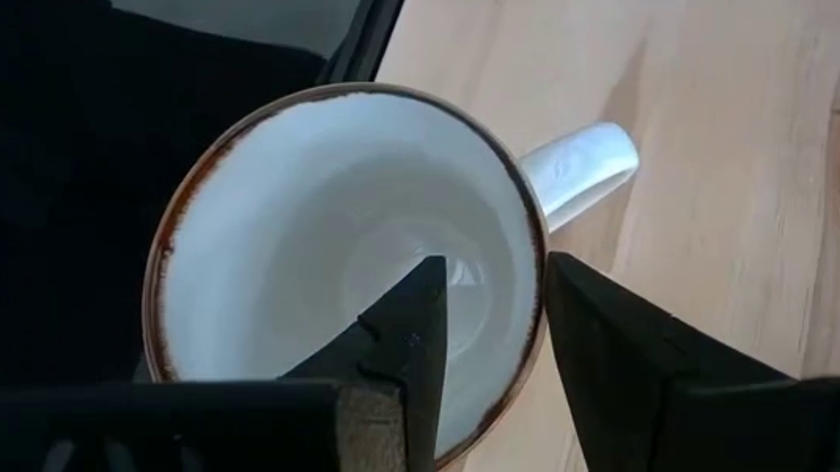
**Question:** Is it wrong to say that the olive-lined white mug sits right of the white handle from the camera's point of view?
**Answer:** Yes

**Question:** In Hebrew reading order, which of the olive-lined white mug or the white handle would be read last?
**Answer:** The olive-lined white mug

